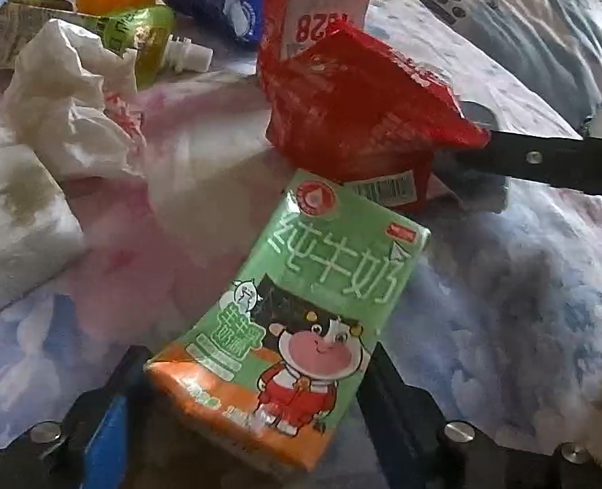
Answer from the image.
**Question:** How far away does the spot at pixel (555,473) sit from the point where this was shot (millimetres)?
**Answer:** 64 millimetres.

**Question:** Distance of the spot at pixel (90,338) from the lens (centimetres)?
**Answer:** 12.1 centimetres.

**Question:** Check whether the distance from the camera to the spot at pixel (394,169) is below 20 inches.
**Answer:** Yes.

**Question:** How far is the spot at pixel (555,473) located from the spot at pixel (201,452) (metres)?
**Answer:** 0.092 metres.

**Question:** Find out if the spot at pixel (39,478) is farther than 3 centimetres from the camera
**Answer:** Yes.

